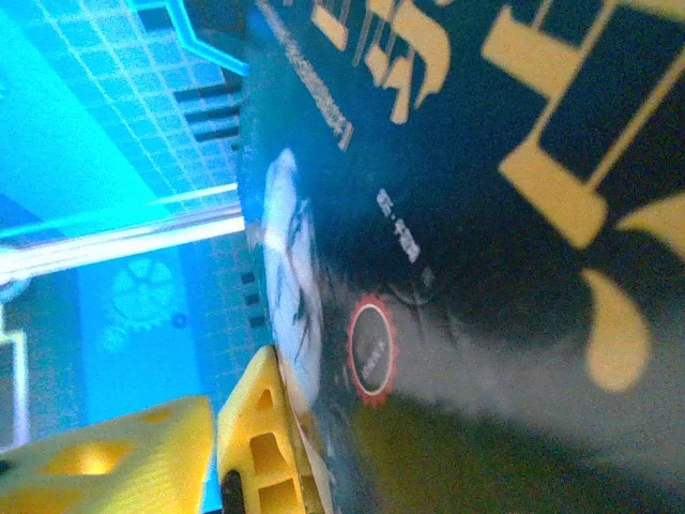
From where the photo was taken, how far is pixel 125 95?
1.638 feet

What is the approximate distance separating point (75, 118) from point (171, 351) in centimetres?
41.6

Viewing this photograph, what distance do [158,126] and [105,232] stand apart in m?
0.29

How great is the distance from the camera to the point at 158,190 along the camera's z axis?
2.286ft

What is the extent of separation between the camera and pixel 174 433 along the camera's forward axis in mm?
73

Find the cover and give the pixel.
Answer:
[460, 214]

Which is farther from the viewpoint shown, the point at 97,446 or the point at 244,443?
the point at 244,443

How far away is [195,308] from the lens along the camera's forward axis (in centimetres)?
77.5

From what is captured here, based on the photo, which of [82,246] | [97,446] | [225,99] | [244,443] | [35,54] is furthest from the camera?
[82,246]

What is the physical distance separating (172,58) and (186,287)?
433 millimetres

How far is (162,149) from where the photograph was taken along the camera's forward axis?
1.987 ft

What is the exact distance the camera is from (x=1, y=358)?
0.70m

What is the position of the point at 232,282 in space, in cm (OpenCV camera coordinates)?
(-21.0, 3.9, 79.2)

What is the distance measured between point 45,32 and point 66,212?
0.35 meters

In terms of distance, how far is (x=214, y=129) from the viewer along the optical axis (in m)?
0.60

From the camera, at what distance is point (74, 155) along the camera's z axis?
0.57 meters

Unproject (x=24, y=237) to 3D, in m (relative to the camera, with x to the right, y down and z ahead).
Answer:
(-0.548, -0.041, 0.709)
